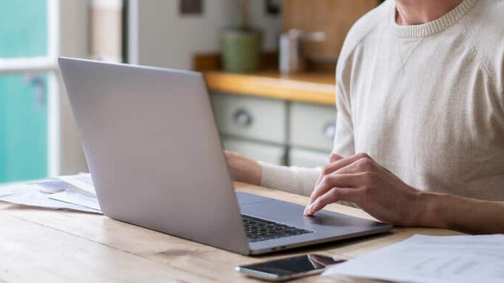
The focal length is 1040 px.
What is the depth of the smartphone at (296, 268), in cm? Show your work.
Edges: (244, 276), (344, 259)
Physical size parallel to the image plane ≈ 11.9 cm
Apparent size = √((344 − 244)² + (276 − 259)²) = 101 px
Depth = focal length × physical size ÷ apparent size = 1040 × 11.9 ÷ 101 = 122.5 cm
